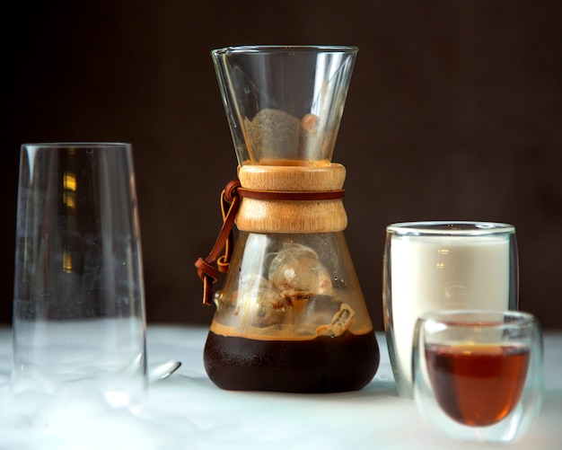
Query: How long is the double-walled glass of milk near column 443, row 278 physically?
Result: ~9.5 cm
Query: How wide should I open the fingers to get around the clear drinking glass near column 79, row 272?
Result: ~6.8 cm
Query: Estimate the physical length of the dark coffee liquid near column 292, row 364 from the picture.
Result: ~10.5 cm
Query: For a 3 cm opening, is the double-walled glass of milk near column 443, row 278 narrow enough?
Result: no
